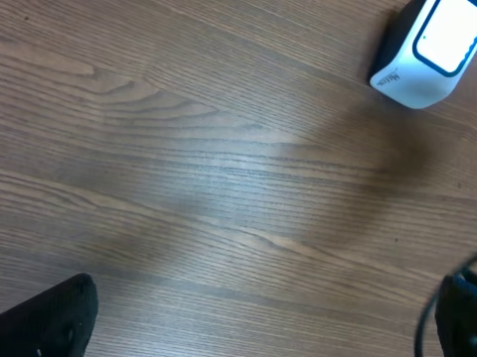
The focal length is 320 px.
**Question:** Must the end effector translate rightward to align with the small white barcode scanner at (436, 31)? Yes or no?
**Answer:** yes

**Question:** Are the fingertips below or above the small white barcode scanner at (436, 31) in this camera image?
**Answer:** below

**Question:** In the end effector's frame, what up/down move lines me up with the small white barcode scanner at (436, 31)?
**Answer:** 0.064 metres up

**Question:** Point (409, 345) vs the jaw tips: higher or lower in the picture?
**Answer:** lower

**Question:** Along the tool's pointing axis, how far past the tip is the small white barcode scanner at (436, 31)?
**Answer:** 0.330 metres

